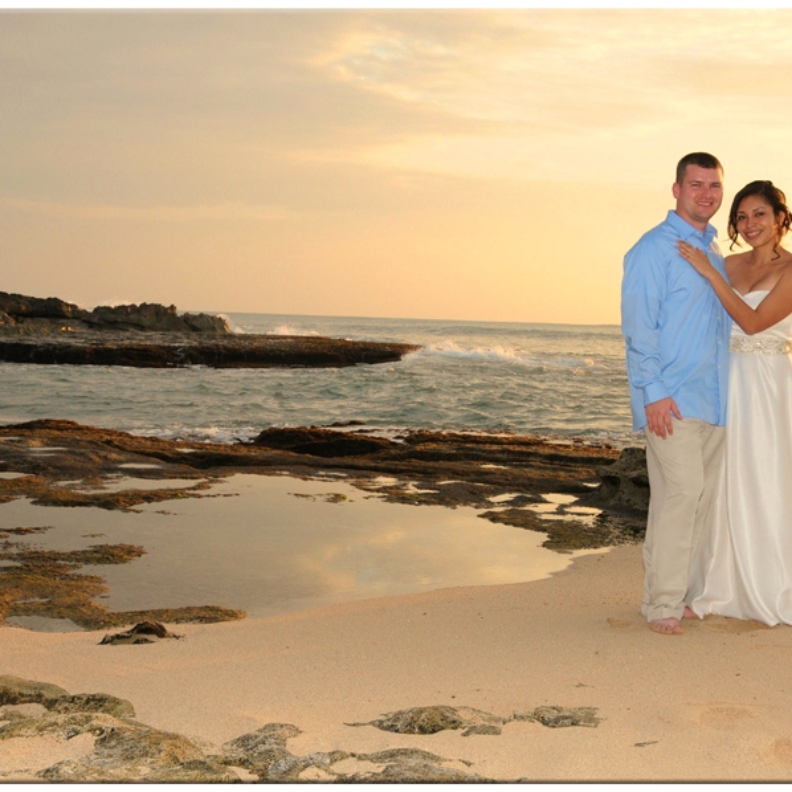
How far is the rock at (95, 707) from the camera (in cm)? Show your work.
Endpoints: (44, 703), (135, 712)
Real size ≈ 29.7 cm
Size in the image = √((135 - 44)² + (712 - 703)²) = 91 px
Focal length ≈ 960 px
Depth = focal length · real size / size in the image = 960 · 29.7 / 91 = 313.3 cm
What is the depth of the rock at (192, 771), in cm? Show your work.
Endpoints: (144, 777), (238, 777)
Real size ≈ 25.5 cm
Size in the image = 238 - 144 = 94 px
Depth = focal length · real size / size in the image = 960 · 25.5 / 94 = 260.4 cm
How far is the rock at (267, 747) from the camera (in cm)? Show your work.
Endpoints: (236, 765), (294, 725)
Real size ≈ 20.3 cm
Size in the image = √((294 - 236)² + (765 - 725)²) = 70 px
Depth = focal length · real size / size in the image = 960 · 20.3 / 70 = 278.4 cm
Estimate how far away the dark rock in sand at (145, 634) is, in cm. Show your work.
Endpoints: (100, 644), (175, 633)
Real size ≈ 33.0 cm
Size in the image = √((175 - 100)² + (644 - 633)²) = 76 px
Depth = focal length · real size / size in the image = 960 · 33.0 / 76 = 416.8 cm
